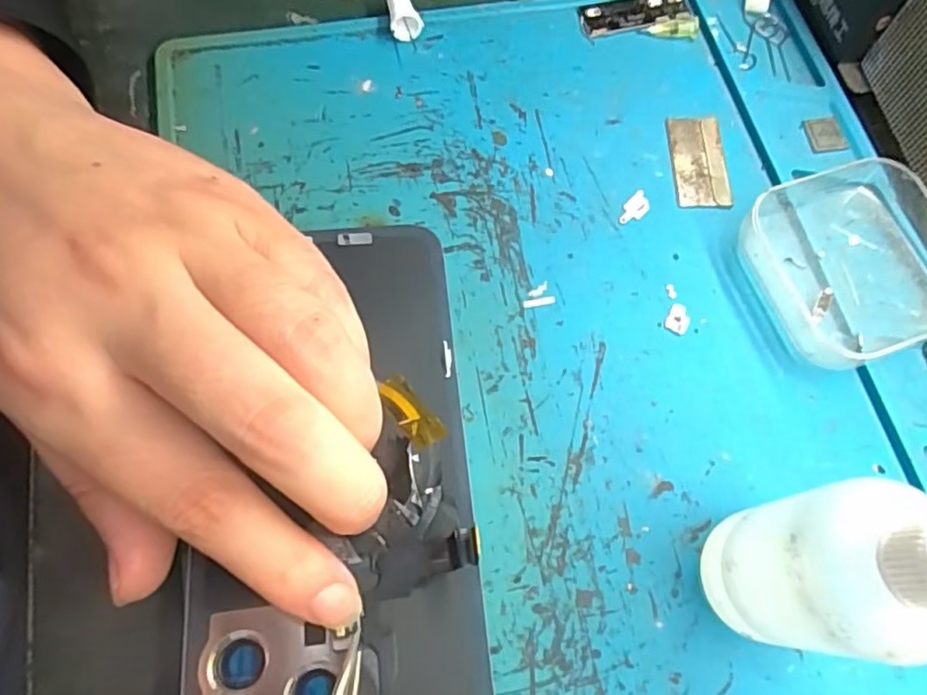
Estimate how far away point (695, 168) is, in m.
0.217
